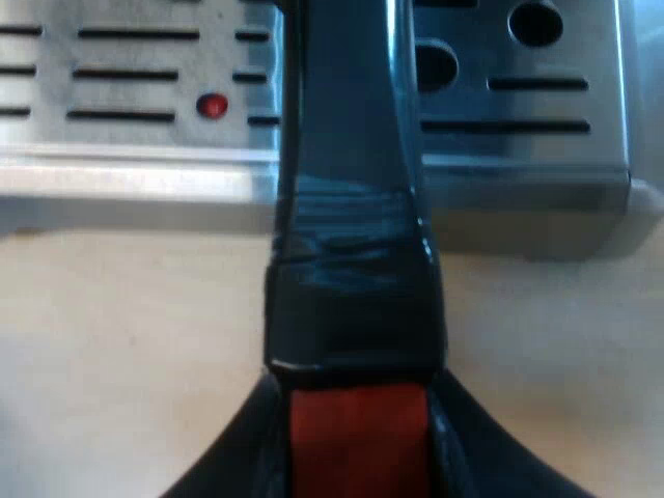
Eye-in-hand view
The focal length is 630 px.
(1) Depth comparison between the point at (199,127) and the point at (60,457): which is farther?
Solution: the point at (60,457)
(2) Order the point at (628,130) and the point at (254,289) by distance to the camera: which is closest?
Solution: the point at (628,130)
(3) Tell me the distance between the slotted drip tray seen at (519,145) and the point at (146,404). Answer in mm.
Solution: roughly 173 mm
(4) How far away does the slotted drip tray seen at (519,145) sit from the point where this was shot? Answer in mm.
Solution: roughly 216 mm
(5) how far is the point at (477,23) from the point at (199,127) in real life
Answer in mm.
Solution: roughly 104 mm
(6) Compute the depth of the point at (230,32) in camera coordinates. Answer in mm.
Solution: roughly 227 mm
